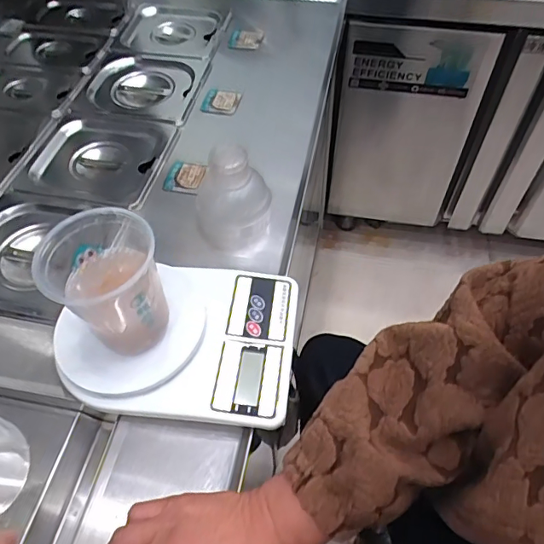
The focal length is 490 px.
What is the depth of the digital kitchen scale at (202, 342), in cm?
44.9
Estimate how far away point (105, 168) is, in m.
0.65
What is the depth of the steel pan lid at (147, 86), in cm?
74.8
